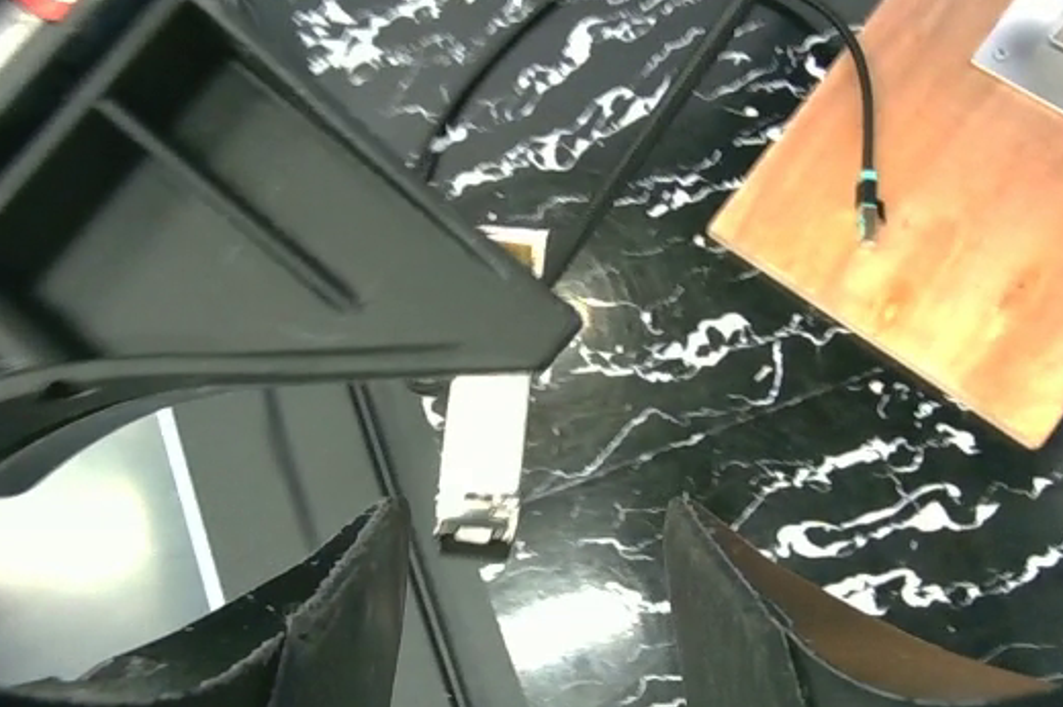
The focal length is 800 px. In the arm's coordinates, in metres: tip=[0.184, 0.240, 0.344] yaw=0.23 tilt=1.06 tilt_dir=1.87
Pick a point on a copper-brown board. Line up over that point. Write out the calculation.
Copper-brown board: pixel (1031, 238)
Where the gripper would land: (536, 515)
Gap right in the picture ≈ 0.241 m
Gap up in the picture ≈ 0.170 m
Picture right, in the arm's axes = (cos(yaw), sin(yaw)) = (cos(0.23), sin(0.23)) = (0.974, 0.228)
Picture up, in the arm's axes = (-sin(yaw), cos(yaw)) = (-0.228, 0.974)
Move = gap right × picture right + gap up × picture up = 0.241 × (0.974, 0.228) + 0.170 × (-0.228, 0.974) = (0.196, 0.221) m
New position = tip + move = (0.184, 0.240) + (0.196, 0.221) = (0.380, 0.461) m
Length of the move = √(0.196² + 0.221²) = 0.295 m
Lined up to begin with (within 0.02 m)? 0.295 ≥ 0.02, so no
